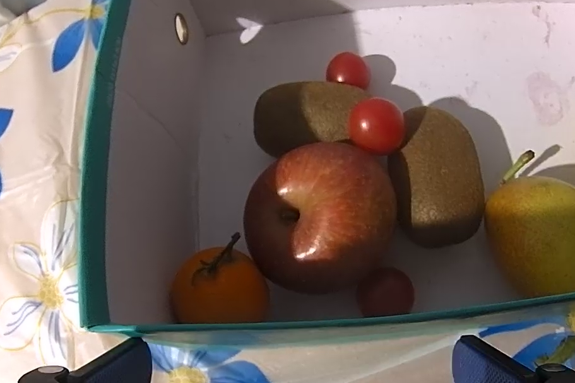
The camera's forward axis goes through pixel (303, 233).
Assuming the axes x right, y down, z forward, what is the location of the bigger red apple in inches relative to the camera?
Answer: (0.4, -0.2, 7.4)
Report x, y, z in inches for the yellow pear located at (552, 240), relative to the camera, with axes x right, y down, z forward.
Answer: (4.1, 0.2, 6.8)
